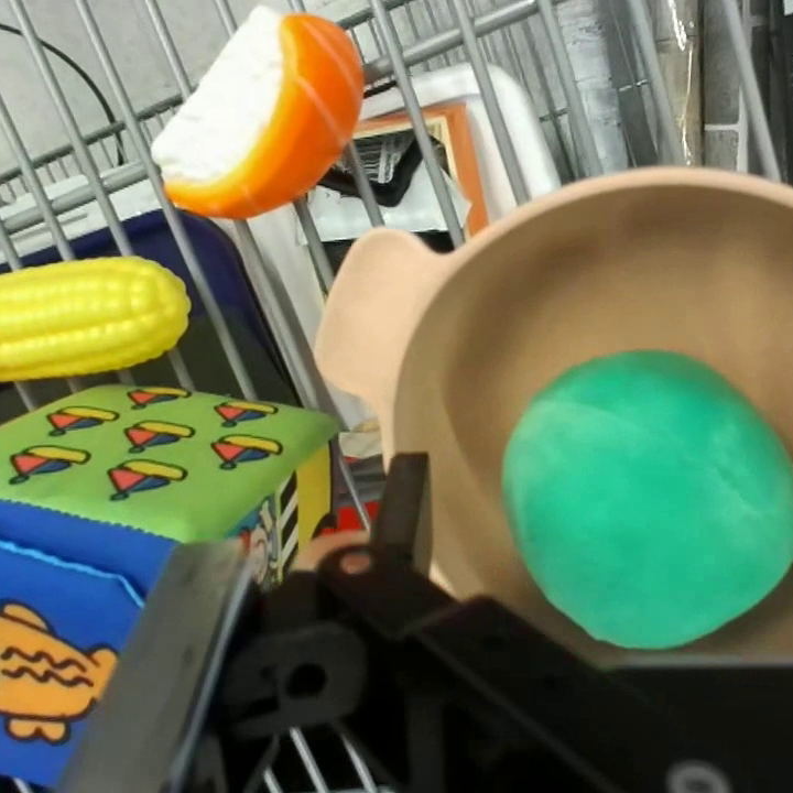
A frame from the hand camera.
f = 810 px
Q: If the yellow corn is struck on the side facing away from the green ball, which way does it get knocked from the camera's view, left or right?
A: right
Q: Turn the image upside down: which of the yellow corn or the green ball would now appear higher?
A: the green ball
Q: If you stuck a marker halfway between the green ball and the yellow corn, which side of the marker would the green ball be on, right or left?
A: right
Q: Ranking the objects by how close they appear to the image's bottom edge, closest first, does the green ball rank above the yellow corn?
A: yes
